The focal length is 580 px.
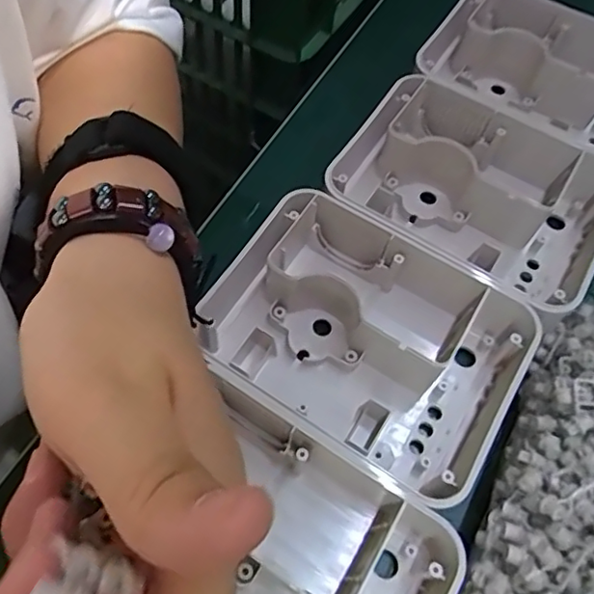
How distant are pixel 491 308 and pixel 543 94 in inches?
6.34

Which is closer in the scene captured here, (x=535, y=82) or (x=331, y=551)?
(x=331, y=551)

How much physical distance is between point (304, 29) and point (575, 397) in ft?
0.920

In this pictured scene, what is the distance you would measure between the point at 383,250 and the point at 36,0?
18.0 cm

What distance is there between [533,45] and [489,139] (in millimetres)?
61

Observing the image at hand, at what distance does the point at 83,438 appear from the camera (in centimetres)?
11.6

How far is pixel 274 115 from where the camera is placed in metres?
0.464

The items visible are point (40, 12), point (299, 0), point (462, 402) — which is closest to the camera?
point (40, 12)

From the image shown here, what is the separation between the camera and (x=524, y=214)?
0.290 m

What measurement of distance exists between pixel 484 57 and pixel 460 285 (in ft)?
0.529

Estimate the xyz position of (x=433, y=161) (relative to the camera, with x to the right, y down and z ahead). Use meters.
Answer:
(0.070, -0.070, 0.303)

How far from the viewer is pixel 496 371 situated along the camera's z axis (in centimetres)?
27.9

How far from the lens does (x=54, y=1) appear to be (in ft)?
0.699

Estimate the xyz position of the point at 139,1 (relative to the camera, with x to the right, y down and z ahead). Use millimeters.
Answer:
(-75, -140, 264)

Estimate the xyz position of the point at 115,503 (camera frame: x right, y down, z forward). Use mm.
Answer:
(-33, 37, 106)

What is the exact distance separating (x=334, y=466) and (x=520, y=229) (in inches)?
5.89

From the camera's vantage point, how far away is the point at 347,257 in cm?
29.9

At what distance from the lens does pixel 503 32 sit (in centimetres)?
33.0

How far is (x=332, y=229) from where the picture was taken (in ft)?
0.948

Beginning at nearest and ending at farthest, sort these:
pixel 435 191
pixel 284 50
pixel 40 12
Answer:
pixel 40 12 → pixel 435 191 → pixel 284 50

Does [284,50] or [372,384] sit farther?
[284,50]

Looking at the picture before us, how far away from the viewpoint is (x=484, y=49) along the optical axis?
342 mm
